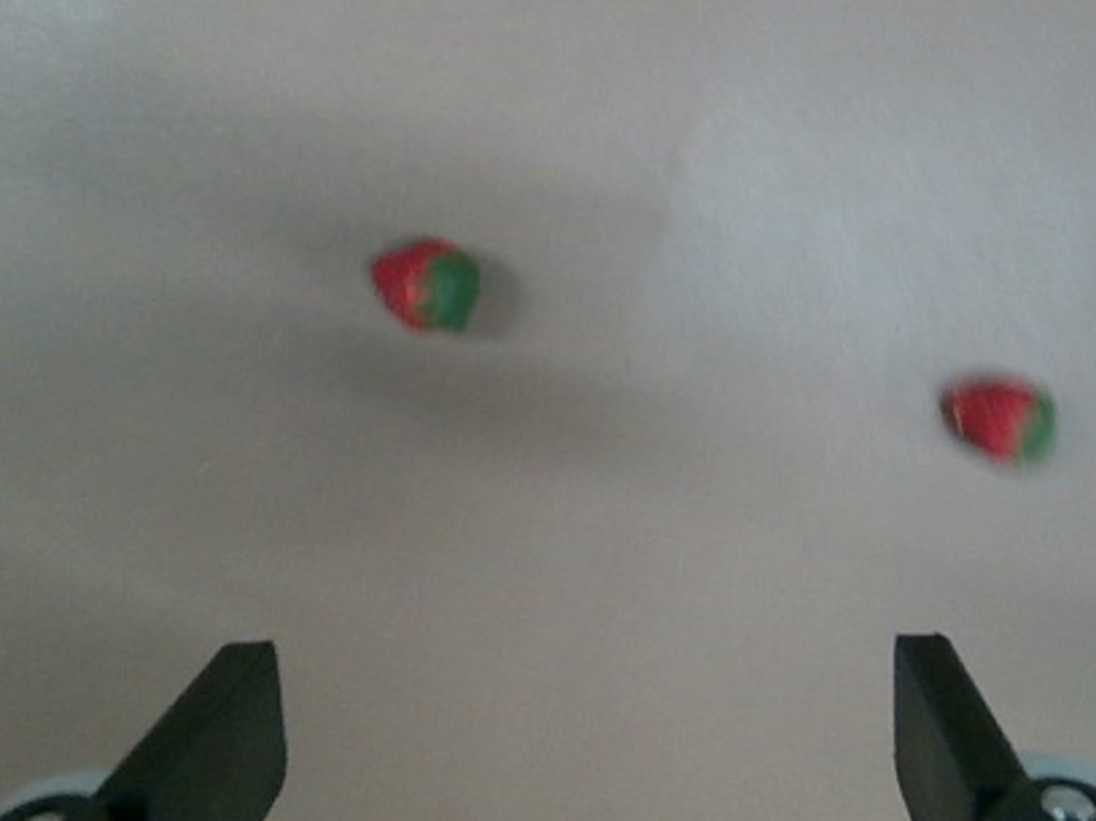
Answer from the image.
Edge to edge, the strawberry at x=1003, y=415 spans 37 millimetres.
The distance between the lens and the strawberry at x=1003, y=415 is 361 millimetres.
